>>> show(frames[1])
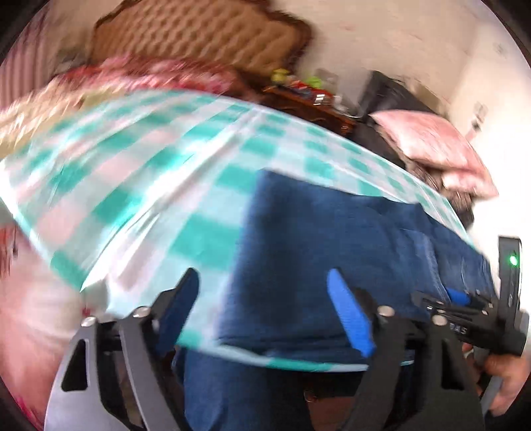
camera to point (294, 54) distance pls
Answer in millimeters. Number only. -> 1080
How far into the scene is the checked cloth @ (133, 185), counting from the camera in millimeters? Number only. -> 215
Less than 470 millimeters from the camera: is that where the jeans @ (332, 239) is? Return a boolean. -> True
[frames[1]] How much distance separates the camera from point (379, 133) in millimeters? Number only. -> 966
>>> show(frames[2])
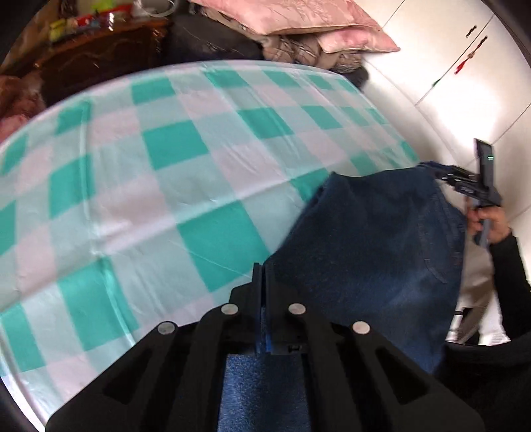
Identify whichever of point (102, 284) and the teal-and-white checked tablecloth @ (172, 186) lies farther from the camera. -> teal-and-white checked tablecloth @ (172, 186)
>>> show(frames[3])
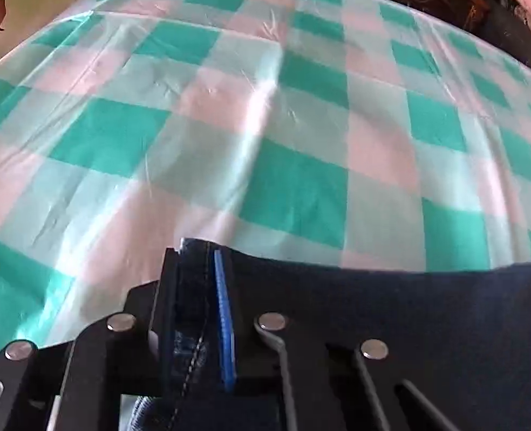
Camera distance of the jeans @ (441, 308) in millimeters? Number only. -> 152
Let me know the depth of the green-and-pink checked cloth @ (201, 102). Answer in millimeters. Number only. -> 203
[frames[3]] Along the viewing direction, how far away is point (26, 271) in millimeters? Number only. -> 123
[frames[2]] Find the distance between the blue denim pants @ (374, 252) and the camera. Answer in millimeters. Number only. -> 160
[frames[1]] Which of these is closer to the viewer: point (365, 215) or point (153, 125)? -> point (365, 215)
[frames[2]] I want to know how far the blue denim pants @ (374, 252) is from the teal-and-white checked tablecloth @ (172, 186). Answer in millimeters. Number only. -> 178
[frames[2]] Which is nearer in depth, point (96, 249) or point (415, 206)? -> point (96, 249)
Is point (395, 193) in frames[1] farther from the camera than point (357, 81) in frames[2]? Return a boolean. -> False
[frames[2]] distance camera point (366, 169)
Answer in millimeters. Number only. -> 244
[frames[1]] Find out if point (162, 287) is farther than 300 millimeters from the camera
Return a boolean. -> False
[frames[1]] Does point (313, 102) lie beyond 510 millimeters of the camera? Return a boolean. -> True
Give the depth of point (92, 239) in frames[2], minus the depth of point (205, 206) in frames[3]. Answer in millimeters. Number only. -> -57
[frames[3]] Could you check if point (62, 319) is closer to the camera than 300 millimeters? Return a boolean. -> True
